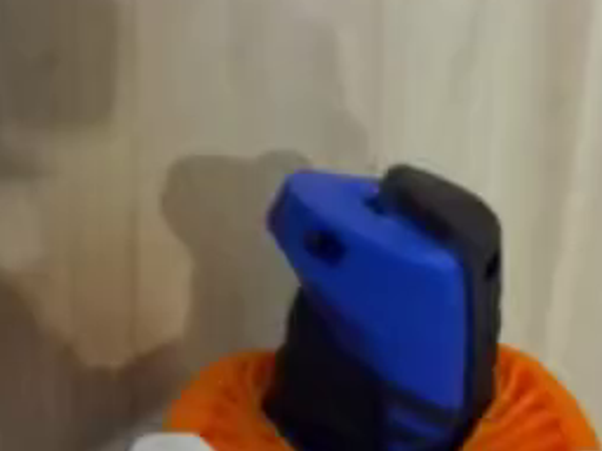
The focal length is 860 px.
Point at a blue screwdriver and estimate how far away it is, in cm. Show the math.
Location: (386, 339)
Edges: (267, 391), (492, 397)
Size in pixels = sqrt((492 - 267)^2 + (397 - 391)^2) = 225 px
Real size: about 4.4 cm
Depth = focal length * real size / size in pixels = 860 * 4.4 / 225 = 16.8 cm
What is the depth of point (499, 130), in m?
0.262
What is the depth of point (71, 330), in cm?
18.4
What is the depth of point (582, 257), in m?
0.322
